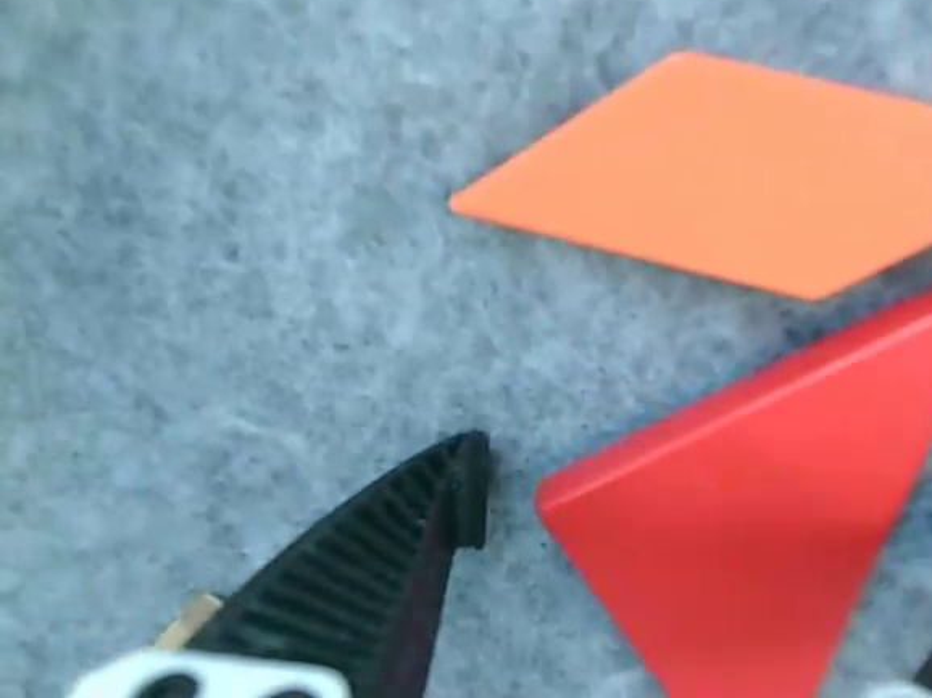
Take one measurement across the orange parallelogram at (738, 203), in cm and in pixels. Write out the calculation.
Real span ≈ 2.5 cm
Endpoints: (721, 280), (768, 69)
Span in the image = sqrt((768 - 721)^2 + (280 - 69)^2) = 216 px
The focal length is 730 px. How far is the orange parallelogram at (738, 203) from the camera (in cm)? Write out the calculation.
Depth = focal length * real span / span in the image = 730 * 2.5 / 216 = 8.4 cm
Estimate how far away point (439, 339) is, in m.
0.110
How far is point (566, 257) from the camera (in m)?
0.102
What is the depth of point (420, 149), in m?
0.100
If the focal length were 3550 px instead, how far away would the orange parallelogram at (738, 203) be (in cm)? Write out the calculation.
Depth = focal length * real span / span in the image = 3550 * 2.5 / 216 = 41.1 cm
